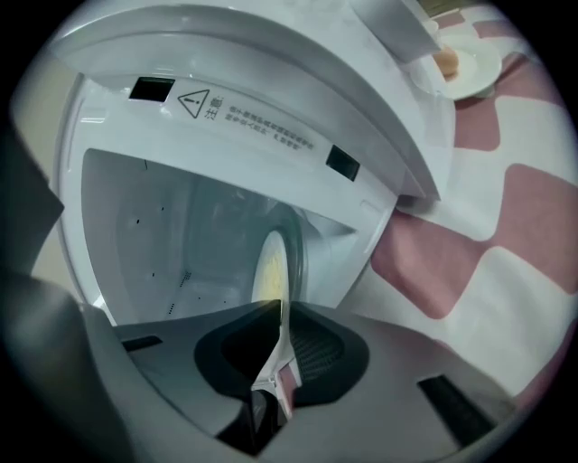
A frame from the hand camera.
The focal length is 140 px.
(1) I want to know how far point column 321, row 199 is from the camera. Reply in plain English.
Solution: The z-distance from the camera to point column 321, row 199 is 2.7 inches.
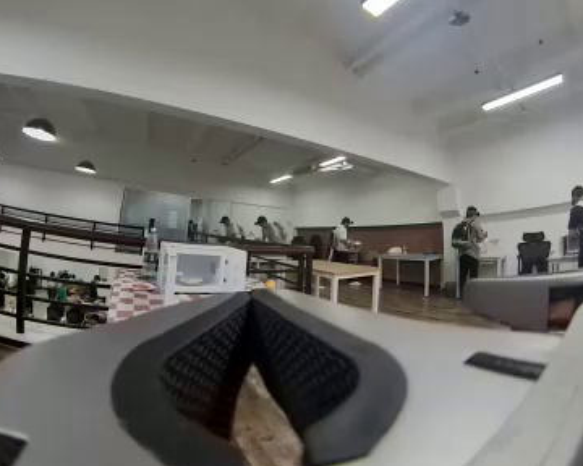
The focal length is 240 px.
(2) I want to know how far point column 290, row 73 is from the camera. Reply in plain English.
Solution: The z-distance from the camera to point column 290, row 73 is 93.6 inches.
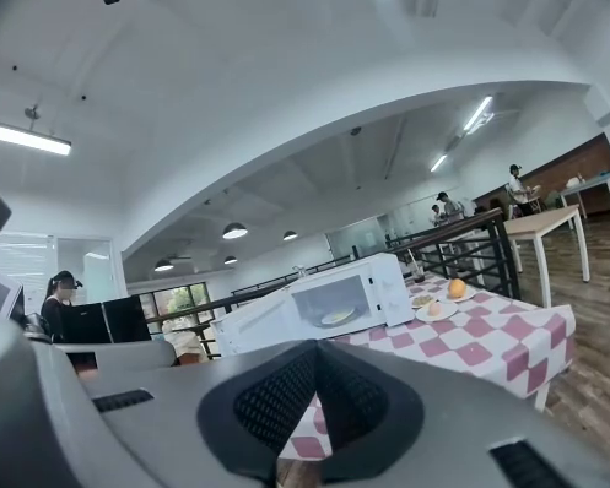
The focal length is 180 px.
(3) I want to know how far point column 189, row 128 is from the camera. Reply in plain English.
Solution: The z-distance from the camera to point column 189, row 128 is 72.3 inches.
